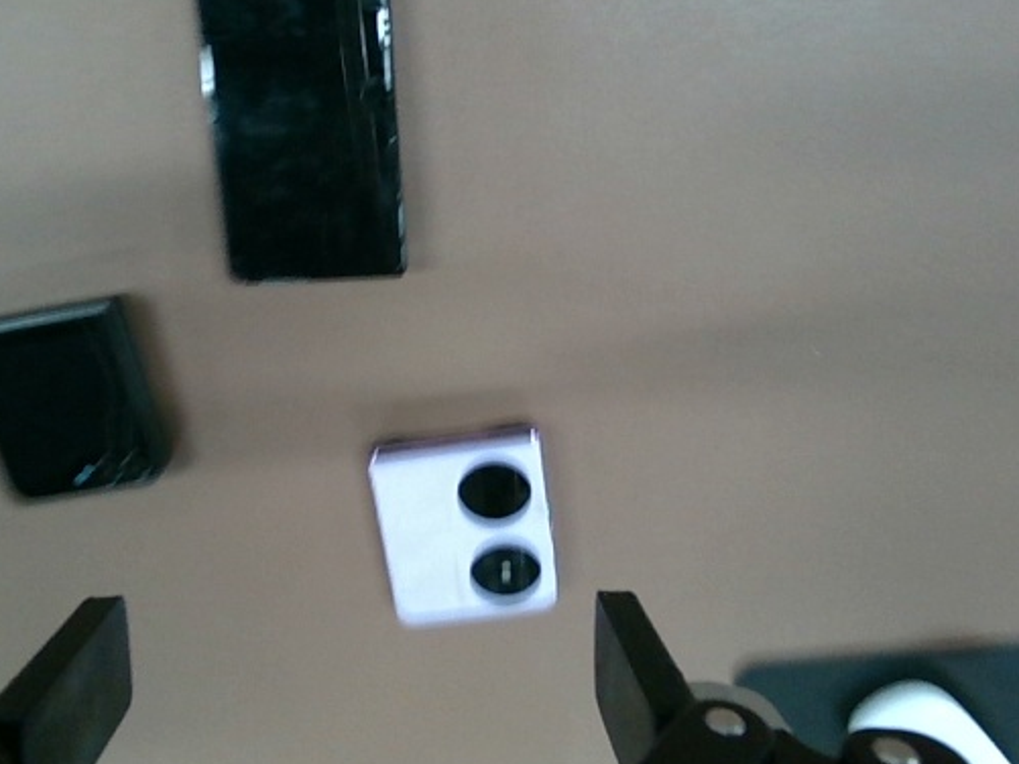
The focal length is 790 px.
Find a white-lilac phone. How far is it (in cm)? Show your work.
Pixel: (464, 529)
Endpoints: (380, 538), (550, 516)
Apparent size = sqrt((550 - 380)**2 + (538 - 516)**2) = 171 px
Physical size ~ 7.6 cm
Depth = focal length * physical size / apparent size = 790 * 7.6 / 171 = 35.1 cm
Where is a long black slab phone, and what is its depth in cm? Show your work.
Pixel: (297, 61)
Endpoints: (203, 71), (391, 58)
Apparent size = sqrt((391 - 203)**2 + (71 - 58)**2) = 188 px
Physical size ~ 7.2 cm
Depth = focal length * physical size / apparent size = 790 * 7.2 / 188 = 30.3 cm
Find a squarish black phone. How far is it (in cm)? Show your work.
Pixel: (66, 395)
Endpoints: (32, 311), (98, 491)
Apparent size = sqrt((98 - 32)**2 + (491 - 311)**2) = 192 px
Physical size ~ 8.4 cm
Depth = focal length * physical size / apparent size = 790 * 8.4 / 192 = 34.6 cm
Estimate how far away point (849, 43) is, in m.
0.301
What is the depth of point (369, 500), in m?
0.363
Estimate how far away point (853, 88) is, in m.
0.305
